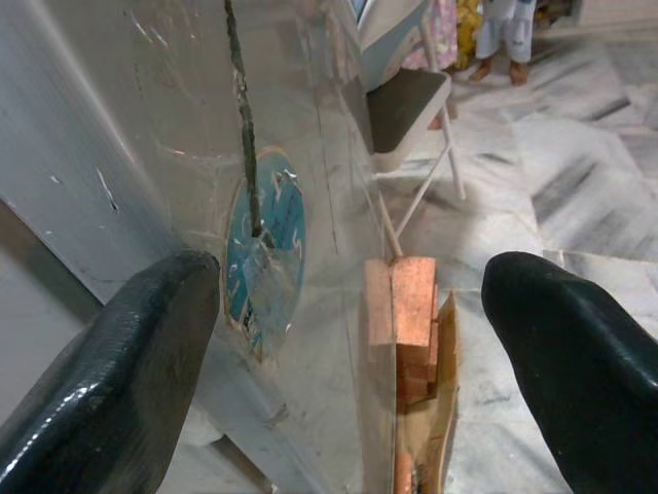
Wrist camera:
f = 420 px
In this picture, how far from the camera is the spot at (221, 240) (mm)?
116
Under 53 mm from the camera, the spot at (76, 258)?
No
Give me the depth of the spot at (199, 352). Give it in mm.
88
